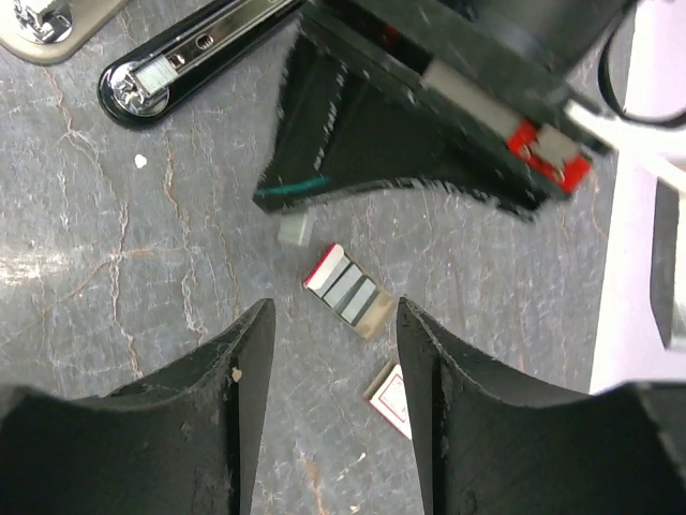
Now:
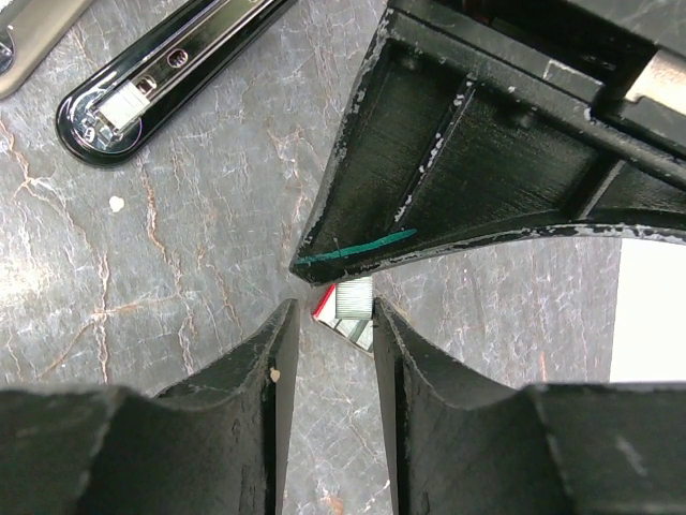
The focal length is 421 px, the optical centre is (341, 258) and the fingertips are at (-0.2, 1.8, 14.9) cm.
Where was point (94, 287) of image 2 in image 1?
[114, 230]
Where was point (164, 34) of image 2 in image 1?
[195, 22]
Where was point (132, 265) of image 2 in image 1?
[148, 216]
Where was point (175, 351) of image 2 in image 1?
[177, 297]
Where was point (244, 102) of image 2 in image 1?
[258, 88]
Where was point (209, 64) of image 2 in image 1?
[230, 50]
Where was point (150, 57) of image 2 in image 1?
[182, 37]
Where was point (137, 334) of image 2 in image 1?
[146, 277]
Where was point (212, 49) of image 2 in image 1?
[234, 37]
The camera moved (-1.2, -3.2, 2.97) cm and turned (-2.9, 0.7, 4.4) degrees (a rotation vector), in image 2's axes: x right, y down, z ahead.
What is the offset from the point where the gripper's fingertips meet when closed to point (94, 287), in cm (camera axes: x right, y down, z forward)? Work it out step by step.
In image 1: (114, 230)
Lens distortion: small
With the camera's turn undone = (114, 230) rotated by (2.9, -0.7, -4.4) degrees = (104, 226)
Disparity in y = 226 − 287 = -61 px
Pixels from centre = 226 − 258 = -32 px
Depth = (focal length × move down − pixels from centre × move ahead) ÷ disparity = (421 × (-3.2) − (-32) × 2.97) ÷ (-61) = (-1347.2 − (-95.04)) ÷ (-61) = -1252.16 ÷ (-61) = 20.5 cm
Right of the camera ≈ -12.2 cm
Down from the camera ≈ 1.4 cm
From the fingertips = (right, down, depth) − fingertips = (-12.2, 1.4, 20.5) − (-0.2, 1.8, 14.9) = (-12.0, -0.4, 5.6) cm
Between the fingers? no
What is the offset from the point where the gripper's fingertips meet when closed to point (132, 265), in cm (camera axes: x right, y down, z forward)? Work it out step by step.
In image 1: (148, 216)
Lens distortion: small
With the camera's turn undone = (148, 216) rotated by (2.9, -0.7, -4.4) degrees = (137, 209)
Disparity in y = 209 − 265 = -56 px
Pixels from centre = 209 − 258 = -49 px
Depth = (focal length × move down − pixels from centre × move ahead) ÷ disparity = (421 × (-3.2) − (-49) × 2.97) ÷ (-56) = (-1347.2 − (-145.53)) ÷ (-56) = -1201.67 ÷ (-56) = 21.5 cm
Right of the camera = (x − centre x) × depth ÷ focal length = (132 − 341) × 21.5 ÷ 421 = -10.7 cm
Down from the camera = (y − centre y) × depth ÷ focal length = (265 − 258) × 21.5 ÷ 421 = 0.4 cm
From the fingertips = (right, down, depth) − fingertips = (-10.7, 0.4, 21.5) − (-0.2, 1.8, 14.9) = (-10.5, -1.4, 6.6) cm
Between the fingers? no
